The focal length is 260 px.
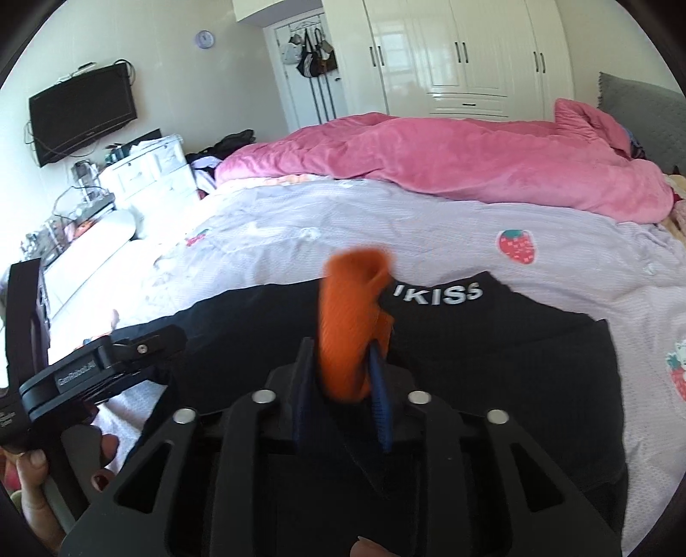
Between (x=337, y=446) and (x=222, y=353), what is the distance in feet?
0.472

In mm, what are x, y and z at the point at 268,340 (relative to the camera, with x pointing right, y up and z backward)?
(-70, -57, -243)

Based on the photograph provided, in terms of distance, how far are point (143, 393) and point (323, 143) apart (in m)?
0.723

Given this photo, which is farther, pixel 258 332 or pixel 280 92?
pixel 280 92

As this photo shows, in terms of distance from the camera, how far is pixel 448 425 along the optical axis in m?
0.063

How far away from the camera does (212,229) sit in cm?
51.5

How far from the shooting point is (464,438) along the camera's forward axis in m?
0.062

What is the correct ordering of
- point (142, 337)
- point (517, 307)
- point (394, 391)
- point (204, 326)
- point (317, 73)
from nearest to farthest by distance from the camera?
1. point (394, 391)
2. point (142, 337)
3. point (517, 307)
4. point (204, 326)
5. point (317, 73)

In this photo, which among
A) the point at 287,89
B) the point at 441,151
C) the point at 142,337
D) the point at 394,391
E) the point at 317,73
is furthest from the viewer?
the point at 287,89

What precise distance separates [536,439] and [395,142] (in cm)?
57.0

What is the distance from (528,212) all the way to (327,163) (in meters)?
0.487

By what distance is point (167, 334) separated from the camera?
0.137m

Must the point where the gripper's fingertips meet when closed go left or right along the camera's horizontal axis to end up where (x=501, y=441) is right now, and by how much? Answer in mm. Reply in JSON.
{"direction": "right", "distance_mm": 43}

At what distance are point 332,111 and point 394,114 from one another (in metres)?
1.027

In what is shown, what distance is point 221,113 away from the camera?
75.89 inches

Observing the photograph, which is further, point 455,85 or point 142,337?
point 455,85

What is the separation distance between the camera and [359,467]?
0.465 feet

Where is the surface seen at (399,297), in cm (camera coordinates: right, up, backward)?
(6.0, -1.6, -26.4)

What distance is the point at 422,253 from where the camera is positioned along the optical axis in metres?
0.324

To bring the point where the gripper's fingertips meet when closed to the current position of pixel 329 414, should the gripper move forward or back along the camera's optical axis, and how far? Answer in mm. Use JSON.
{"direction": "forward", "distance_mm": 48}

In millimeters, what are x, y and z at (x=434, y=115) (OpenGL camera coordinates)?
(890, 1574, -2019)

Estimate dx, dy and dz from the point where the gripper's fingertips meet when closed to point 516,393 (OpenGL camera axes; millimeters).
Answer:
(132, -48, -24)

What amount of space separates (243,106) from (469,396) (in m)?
3.000

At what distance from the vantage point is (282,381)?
0.288 feet

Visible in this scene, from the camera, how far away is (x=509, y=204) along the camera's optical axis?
0.366m

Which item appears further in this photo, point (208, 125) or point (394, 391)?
point (208, 125)

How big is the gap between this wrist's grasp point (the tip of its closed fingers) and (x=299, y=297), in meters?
0.163
